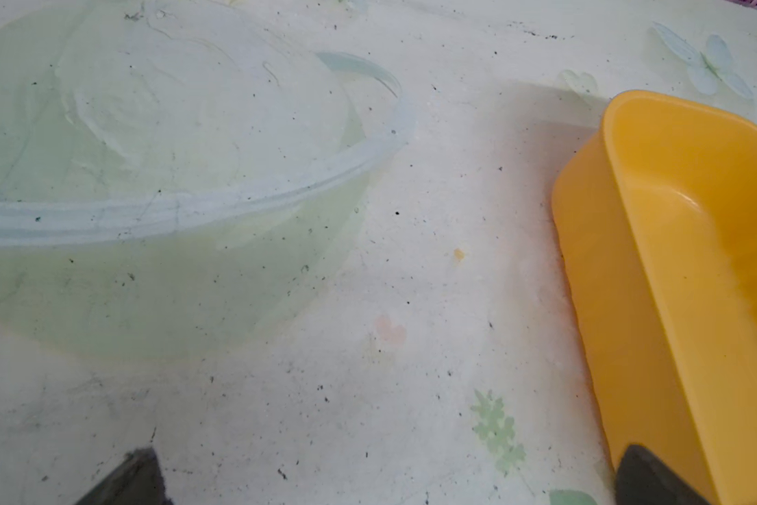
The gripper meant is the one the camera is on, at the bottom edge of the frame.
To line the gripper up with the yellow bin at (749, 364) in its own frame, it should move 22.8 cm right and 12.2 cm down.
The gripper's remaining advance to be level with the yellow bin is 15.8 cm.
